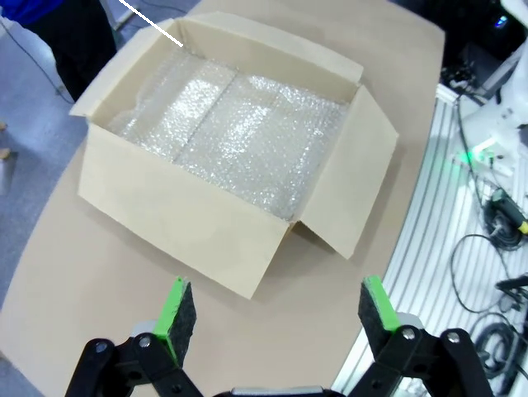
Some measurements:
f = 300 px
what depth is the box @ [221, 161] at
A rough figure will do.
487 mm

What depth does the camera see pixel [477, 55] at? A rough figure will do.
1643 mm

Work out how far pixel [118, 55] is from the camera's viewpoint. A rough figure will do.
470 mm

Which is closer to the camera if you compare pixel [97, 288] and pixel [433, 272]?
Pixel [97, 288]

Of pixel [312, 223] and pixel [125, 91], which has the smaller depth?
Pixel [312, 223]

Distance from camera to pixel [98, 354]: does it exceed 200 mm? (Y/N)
N

